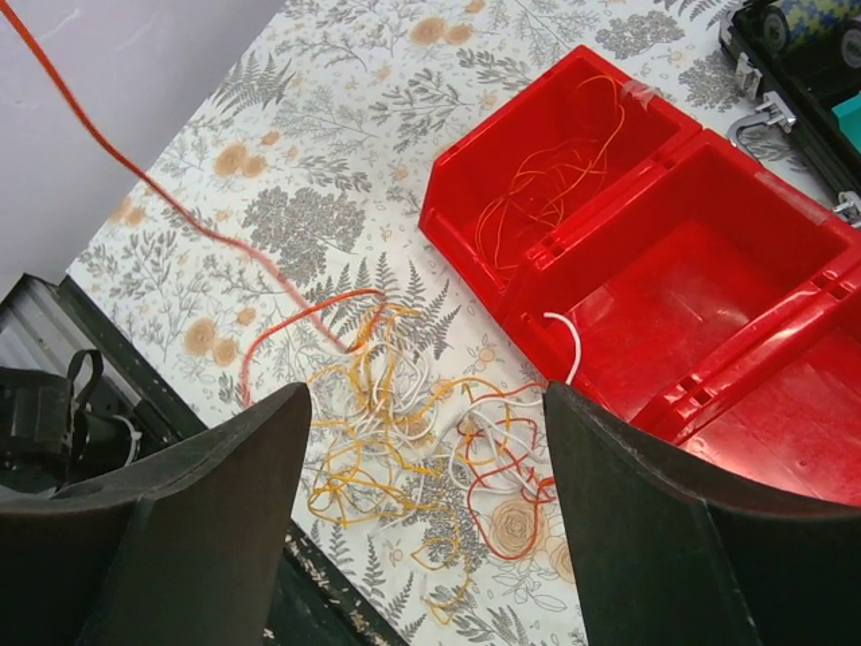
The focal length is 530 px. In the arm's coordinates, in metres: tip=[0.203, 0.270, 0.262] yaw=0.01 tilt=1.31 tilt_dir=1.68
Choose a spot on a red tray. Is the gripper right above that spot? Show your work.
Red tray: at (706, 283)
Spot straight below the gripper: (556, 495)
Gap right in the picture ≈ 0.118 m
Gap up in the picture ≈ 0.140 m
Picture right, in the arm's axes = (cos(yaw), sin(yaw)) = (cos(0.01), sin(0.01)) = (1.000, 0.010)
Picture up, in the arm's axes = (-sin(yaw), cos(yaw)) = (-0.010, 1.000)
Move = gap right * picture right + gap up * picture up = 0.118 * (1.000, 0.010) + 0.140 * (-0.010, 1.000) = (0.117, 0.141) m
Goal = tip + move = (0.203, 0.270) + (0.117, 0.141) = (0.320, 0.411) m
Distance to move = sqrt(0.117^2 + 0.141^2) = 0.183 m
Lined up (within 0.02 m)? 0.183 >= 0.02, so no
